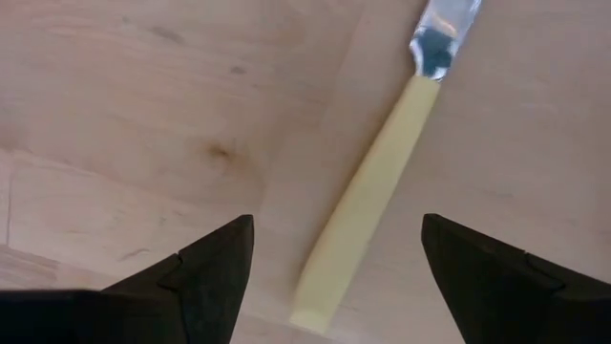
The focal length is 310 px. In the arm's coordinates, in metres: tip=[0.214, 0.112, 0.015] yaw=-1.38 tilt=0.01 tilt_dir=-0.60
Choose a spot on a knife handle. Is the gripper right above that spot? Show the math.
Knife handle: pixel (340, 248)
Spot straight below the gripper: (331, 197)
Gap right in the picture ≈ 0.005 m
Gap up in the picture ≈ -0.025 m
Picture right, in the arm's axes = (cos(yaw), sin(yaw)) = (cos(-1.38), sin(-1.38)) = (0.190, -0.982)
Picture up, in the arm's axes = (-sin(yaw), cos(yaw)) = (0.982, 0.190)
Move = gap right · picture right + gap up · picture up = 0.005 · (0.190, -0.982) + (-0.025) · (0.982, 0.190) = (-0.024, -0.010) m
Goal = tip + move = (0.214, 0.112) + (-0.024, -0.010) = (0.190, 0.102) m
Distance to move = √((-0.024)² + (-0.010)²) = 0.026 m
Lined up (within 0.02 m)? 0.026 ≥ 0.02, so no
